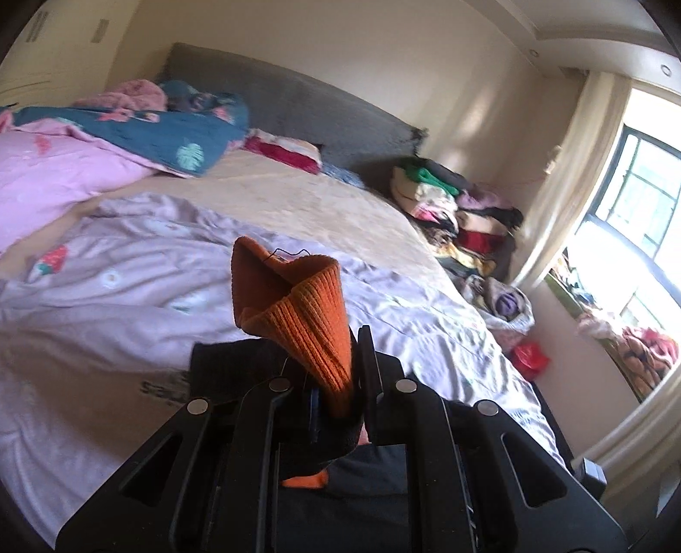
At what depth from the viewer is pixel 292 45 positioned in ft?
4.76

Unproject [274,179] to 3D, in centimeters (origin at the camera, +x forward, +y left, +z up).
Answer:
(110.2, 29.4, 42.8)

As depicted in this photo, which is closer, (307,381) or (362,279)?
(307,381)

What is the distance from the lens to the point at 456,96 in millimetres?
1823

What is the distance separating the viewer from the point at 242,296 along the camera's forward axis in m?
0.09

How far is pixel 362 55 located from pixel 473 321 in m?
2.08

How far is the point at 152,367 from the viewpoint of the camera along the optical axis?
0.825ft

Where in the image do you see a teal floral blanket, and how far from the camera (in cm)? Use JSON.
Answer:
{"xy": [169, 134], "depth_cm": 61.8}

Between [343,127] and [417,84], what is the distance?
0.84 meters

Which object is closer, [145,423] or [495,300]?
[145,423]

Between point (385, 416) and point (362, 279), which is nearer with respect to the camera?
point (385, 416)

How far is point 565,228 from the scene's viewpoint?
134.0 cm

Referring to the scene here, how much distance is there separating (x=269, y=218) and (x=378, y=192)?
1.26 metres

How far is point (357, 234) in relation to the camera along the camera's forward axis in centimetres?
98.4

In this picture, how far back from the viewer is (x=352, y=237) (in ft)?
3.07

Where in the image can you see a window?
[644, 190]

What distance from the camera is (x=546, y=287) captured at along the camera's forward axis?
151.5 cm

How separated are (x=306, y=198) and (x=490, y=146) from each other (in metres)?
2.13

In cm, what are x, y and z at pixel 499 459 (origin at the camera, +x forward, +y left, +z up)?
(4.3, -3.7, -4.3)

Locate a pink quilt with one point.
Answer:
(48, 177)
